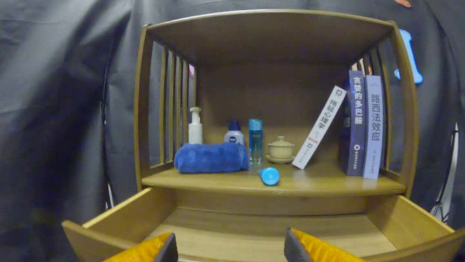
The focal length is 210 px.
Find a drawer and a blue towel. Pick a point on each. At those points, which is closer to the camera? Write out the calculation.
Drawer: at (219, 240), depth ≈ 36.9 cm
Blue towel: at (222, 157), depth ≈ 47.0 cm
Compare the depths: 36.9 < 47.0
Closer: drawer
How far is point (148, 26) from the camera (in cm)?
37.2
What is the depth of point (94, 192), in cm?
64.8
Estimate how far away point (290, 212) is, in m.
0.451
